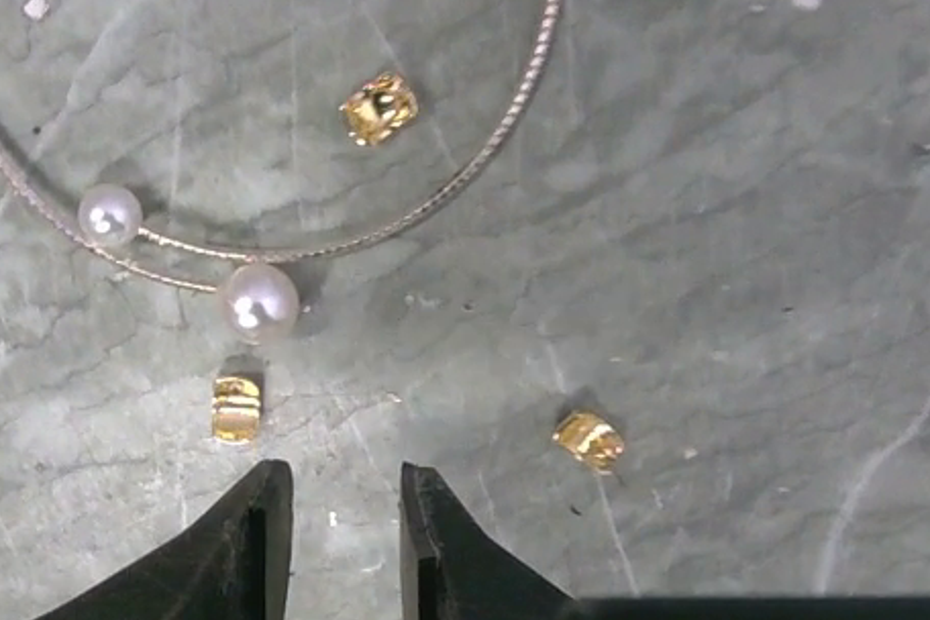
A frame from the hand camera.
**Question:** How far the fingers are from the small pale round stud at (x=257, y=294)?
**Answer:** 40 mm

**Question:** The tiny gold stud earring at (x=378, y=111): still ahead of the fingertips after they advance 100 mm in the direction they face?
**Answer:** No

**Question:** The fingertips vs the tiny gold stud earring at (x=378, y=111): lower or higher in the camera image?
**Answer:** Lower

